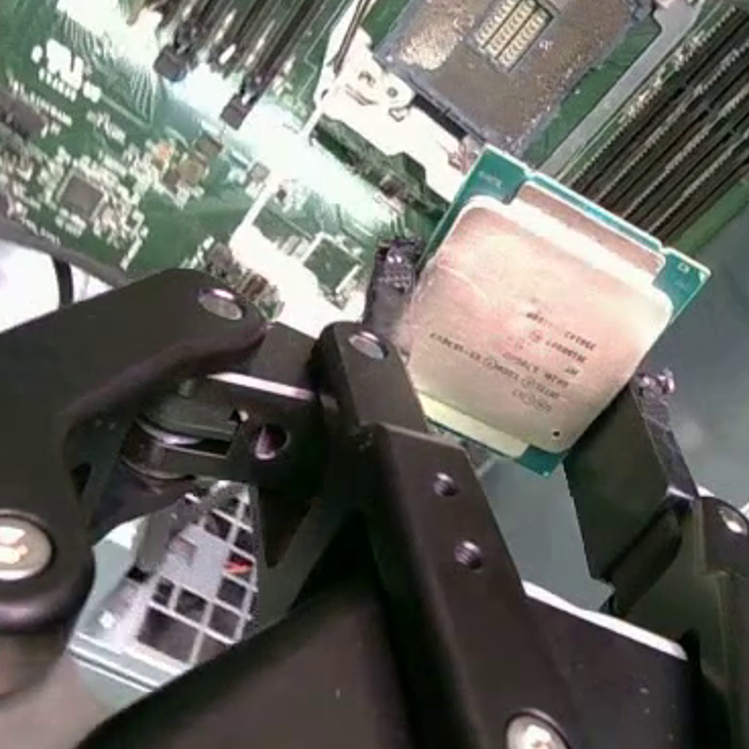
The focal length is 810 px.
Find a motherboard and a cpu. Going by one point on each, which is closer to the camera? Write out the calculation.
Motherboard: pixel (45, 31), depth: about 22.2 cm
Cpu: pixel (546, 328), depth: about 14.7 cm
Comparison: 14.7 < 22.2
Closer to the camera: cpu
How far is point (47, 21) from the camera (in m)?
0.221
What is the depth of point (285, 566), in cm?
10.3
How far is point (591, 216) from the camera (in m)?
0.138
